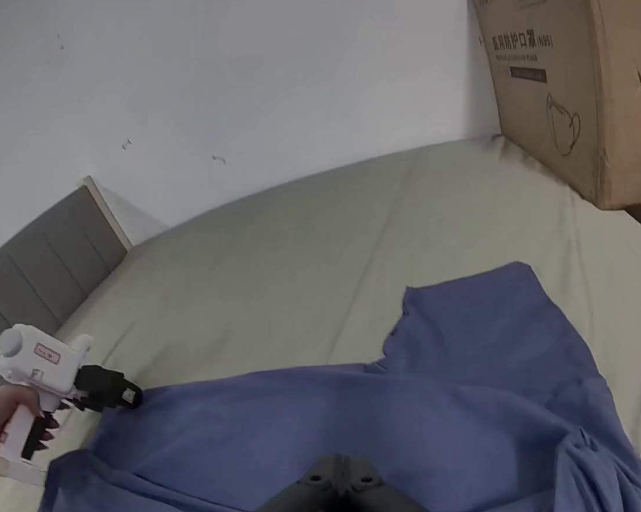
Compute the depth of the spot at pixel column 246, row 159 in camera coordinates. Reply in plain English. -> It's 1125mm away.
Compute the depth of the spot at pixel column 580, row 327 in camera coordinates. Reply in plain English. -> It's 264mm away.
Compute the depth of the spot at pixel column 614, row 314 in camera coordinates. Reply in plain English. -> It's 259mm away.
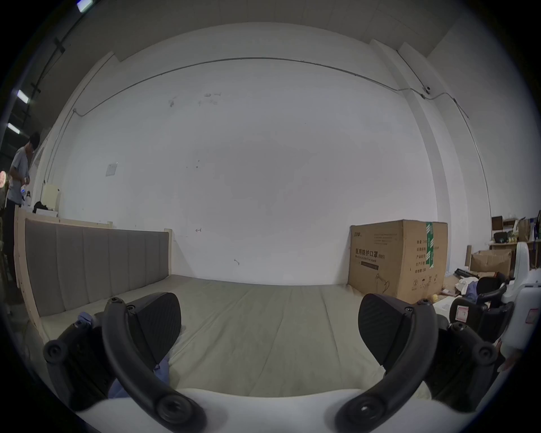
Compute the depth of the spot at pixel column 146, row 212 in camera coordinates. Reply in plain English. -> It's 1208mm away.
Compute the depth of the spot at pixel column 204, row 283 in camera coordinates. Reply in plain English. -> It's 1047mm away.
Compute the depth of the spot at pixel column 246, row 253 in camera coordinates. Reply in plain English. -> It's 1212mm away.
